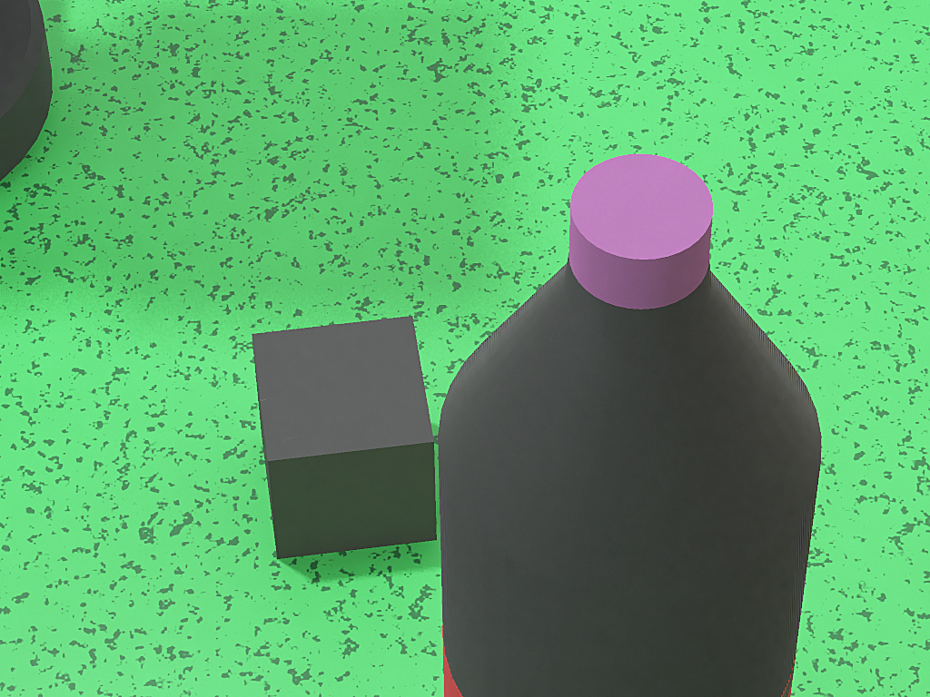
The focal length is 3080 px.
The point at (435, 505) and the bottle near (627, 470): distance? In mm, please. Digits only.
298
Now find how far the point at (9, 69) is from the cube near (346, 436). In mm, please. Digits only.
212
What's the distance from my viewpoint to the point at (2, 314)? In mm, please. Digits only.
1037
please estimate depth for the cube near (346, 436)
In mm, please. Digits only.
937
Work out whether the point at (435, 505) or the bottle near (627, 470) is the more distant one.
point at (435, 505)
